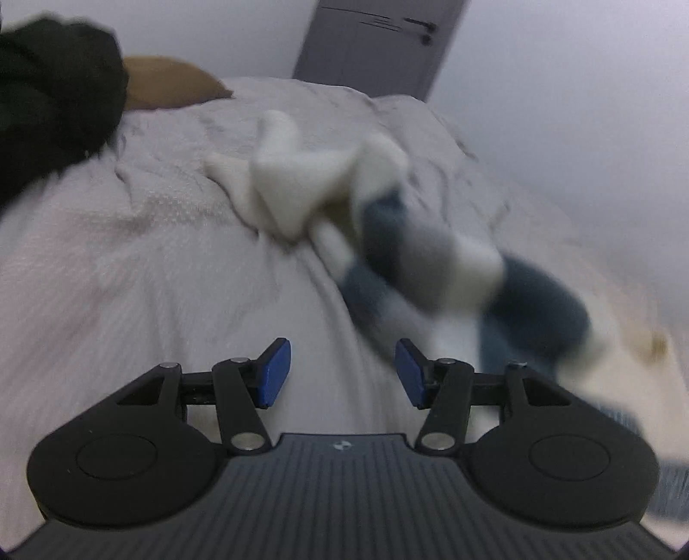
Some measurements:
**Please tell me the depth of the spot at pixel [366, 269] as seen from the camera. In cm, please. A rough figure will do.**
I'd say 20 cm.

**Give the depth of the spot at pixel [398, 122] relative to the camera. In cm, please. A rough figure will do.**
Depth: 55 cm.

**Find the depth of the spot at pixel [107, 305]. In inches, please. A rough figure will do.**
It's 6 in away.

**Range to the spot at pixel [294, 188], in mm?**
The depth is 213 mm.

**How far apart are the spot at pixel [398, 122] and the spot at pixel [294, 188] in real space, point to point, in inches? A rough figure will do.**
approx 17 in

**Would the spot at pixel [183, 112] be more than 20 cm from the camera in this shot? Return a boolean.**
true

